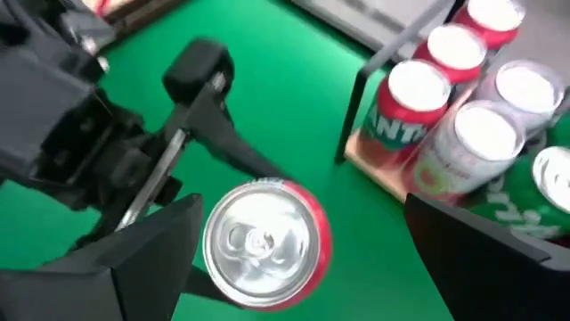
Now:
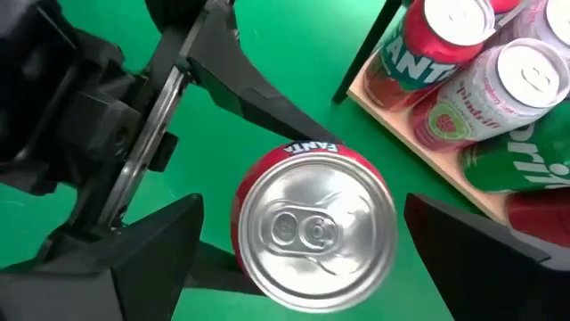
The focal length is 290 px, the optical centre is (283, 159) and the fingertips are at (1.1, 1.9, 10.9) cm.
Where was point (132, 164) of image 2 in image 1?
[142, 192]
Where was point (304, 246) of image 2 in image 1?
[249, 253]
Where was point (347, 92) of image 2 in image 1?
[344, 154]
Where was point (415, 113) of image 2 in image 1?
[406, 171]
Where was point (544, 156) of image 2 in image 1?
[517, 203]
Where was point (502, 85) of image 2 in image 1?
[462, 140]
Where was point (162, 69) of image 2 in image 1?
[171, 130]
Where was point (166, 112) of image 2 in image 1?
[171, 160]
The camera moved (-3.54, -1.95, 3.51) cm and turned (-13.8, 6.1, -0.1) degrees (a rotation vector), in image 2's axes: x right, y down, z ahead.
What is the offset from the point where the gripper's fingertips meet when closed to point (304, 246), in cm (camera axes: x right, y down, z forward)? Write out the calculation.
Match in image 1: (249, 253)
Lens distortion: small
With the camera's turn undone = (249, 253) rotated by (13.8, -6.1, 0.1) degrees = (219, 181)
Shift in x = 219 − 304 = -85 px
Pixels from centre = 219 − 283 = -64 px
Depth = (focal length × move right − pixels from centre × move ahead) ÷ shift = (290 × (-3.54) − (-64) × 3.51) ÷ (-85) = (-1026.6 − (-224.64)) ÷ (-85) = -801.96 ÷ (-85) = 9.4 cm
Right of the camera = (x − centre x) × depth ÷ focal length = (304 − 283) × 9.4 ÷ 290 = 0.7 cm
Down from the camera = (y − centre y) × depth ÷ focal length = (246 − 159) × 9.4 ÷ 290 = 2.8 cm
Offset = (right, down, depth) − fingertips = (0.7, 2.8, 9.4) − (1.1, 1.9, 10.9) = (-0.4, 0.9, -1.5) cm
Between the fingers? yes
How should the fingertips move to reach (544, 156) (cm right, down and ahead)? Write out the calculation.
Match in image 1: (517, 203)
Lens distortion: small
With the camera's turn undone = (517, 203) rotated by (13.8, -6.1, 0.1) degrees = (468, 132)
Shift in x = 468 − 544 = -76 px
Pixels from centre = 468 − 283 = 185 px
Depth = (focal length × move right − pixels from centre × move ahead) ÷ shift = (290 × (-3.54) − 185 × 3.51) ÷ (-76) = (-1026.6 − 649.35) ÷ (-76) = -1675.95 ÷ (-76) = 22.1 cm
Right of the camera ≈ 20.2 cm
Down from the camera ≈ -0.2 cm
Offset = (right, down, depth) − fingertips = (20.2, -0.2, 22.1) − (1.1, 1.9, 10.9) = (19.1, -2.1, 11.2) cm
Between the fingers? no
